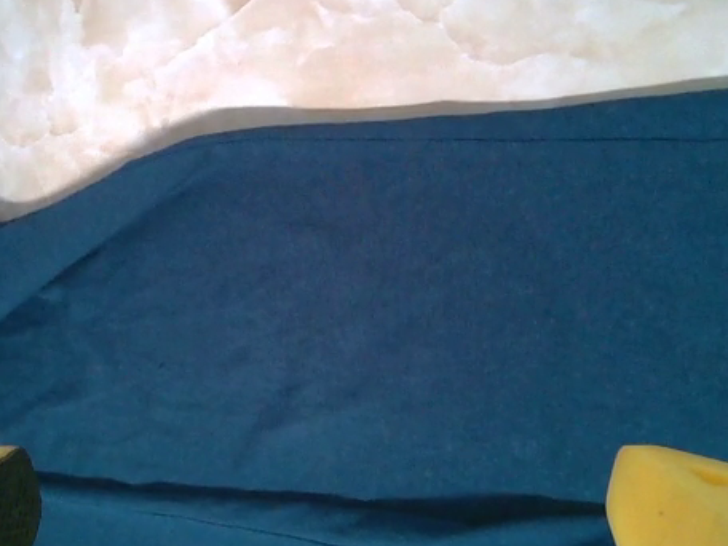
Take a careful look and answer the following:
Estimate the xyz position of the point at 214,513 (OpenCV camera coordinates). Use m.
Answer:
(-0.070, 0.112, 0.293)

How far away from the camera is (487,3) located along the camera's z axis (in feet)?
0.758

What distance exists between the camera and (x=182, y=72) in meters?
0.283

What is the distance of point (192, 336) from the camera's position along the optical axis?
0.958 feet

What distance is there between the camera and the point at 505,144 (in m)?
0.232

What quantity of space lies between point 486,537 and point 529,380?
6.2 cm

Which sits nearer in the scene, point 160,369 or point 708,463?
point 708,463

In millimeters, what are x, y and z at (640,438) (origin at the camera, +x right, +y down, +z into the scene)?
(96, 57, 227)

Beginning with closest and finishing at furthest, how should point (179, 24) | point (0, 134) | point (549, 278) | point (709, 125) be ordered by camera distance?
point (709, 125), point (549, 278), point (179, 24), point (0, 134)

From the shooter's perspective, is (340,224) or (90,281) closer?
(340,224)

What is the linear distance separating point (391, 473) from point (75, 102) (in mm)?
236

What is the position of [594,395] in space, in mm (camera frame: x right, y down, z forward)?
(82, 43, 232)

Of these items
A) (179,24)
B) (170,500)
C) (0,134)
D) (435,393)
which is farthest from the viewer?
(0,134)

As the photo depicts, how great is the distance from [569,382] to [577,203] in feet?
0.212

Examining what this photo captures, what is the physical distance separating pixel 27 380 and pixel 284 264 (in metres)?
0.174

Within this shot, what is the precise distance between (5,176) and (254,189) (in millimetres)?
163

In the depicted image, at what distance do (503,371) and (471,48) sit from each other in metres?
0.122

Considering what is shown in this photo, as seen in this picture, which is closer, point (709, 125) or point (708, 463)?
point (708, 463)

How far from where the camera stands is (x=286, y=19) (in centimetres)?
26.1

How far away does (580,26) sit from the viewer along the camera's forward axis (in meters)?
0.221

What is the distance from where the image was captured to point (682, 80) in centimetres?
21.2

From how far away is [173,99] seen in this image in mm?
286

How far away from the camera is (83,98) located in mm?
306
